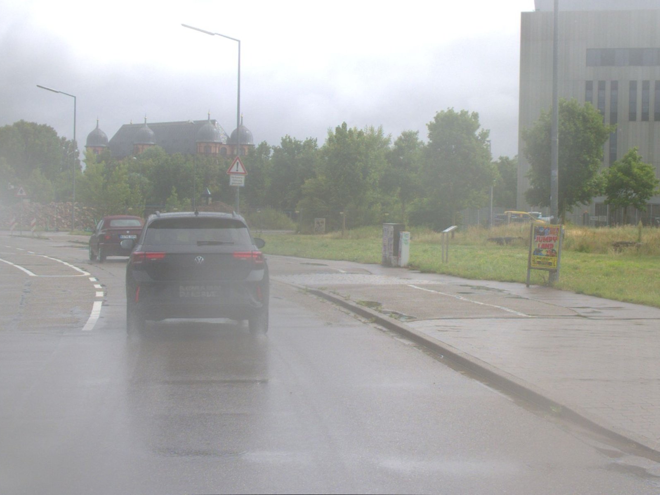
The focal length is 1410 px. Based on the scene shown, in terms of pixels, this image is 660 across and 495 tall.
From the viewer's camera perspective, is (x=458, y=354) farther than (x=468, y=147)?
No

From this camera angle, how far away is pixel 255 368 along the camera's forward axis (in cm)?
1652

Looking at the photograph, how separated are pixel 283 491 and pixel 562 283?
67.2 ft

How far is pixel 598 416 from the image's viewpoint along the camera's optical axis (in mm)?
10326

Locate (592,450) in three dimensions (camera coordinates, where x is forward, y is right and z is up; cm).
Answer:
(928, 172, -132)

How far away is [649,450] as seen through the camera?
938cm

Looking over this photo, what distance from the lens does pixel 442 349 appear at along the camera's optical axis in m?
15.6

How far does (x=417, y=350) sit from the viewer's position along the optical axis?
16.0m

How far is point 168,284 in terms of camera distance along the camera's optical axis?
16.5 meters

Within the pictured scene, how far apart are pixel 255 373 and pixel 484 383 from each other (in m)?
4.31

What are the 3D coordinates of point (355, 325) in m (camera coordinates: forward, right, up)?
(19.27, 0.35, -1.06)

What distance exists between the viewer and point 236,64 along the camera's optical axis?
56.1 m

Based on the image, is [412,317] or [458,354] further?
[412,317]

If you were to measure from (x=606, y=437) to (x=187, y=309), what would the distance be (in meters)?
7.47

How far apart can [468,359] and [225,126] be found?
42639 millimetres

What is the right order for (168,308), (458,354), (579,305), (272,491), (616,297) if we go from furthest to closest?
(616,297) > (579,305) > (168,308) > (458,354) > (272,491)

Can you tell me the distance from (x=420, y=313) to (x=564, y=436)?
1066 centimetres

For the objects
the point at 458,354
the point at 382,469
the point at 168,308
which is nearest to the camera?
the point at 382,469

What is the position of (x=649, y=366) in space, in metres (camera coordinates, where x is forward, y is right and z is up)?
(13.27, 2.99, -1.10)

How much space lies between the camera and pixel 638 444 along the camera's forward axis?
374 inches

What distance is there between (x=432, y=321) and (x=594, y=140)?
4393 centimetres

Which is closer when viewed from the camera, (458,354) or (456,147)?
(458,354)

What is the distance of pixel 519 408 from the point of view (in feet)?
36.8
